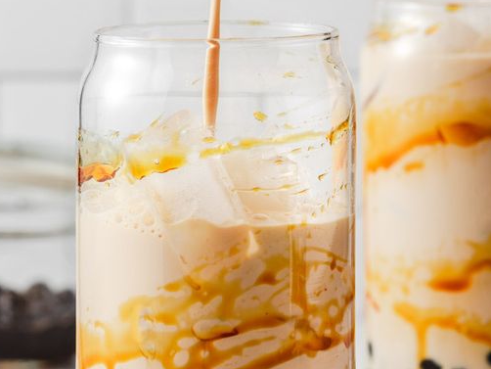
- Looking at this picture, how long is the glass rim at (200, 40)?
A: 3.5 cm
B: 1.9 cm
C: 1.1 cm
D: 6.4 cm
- D
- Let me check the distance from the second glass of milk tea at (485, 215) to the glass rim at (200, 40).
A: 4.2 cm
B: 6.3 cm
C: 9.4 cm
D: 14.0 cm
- D
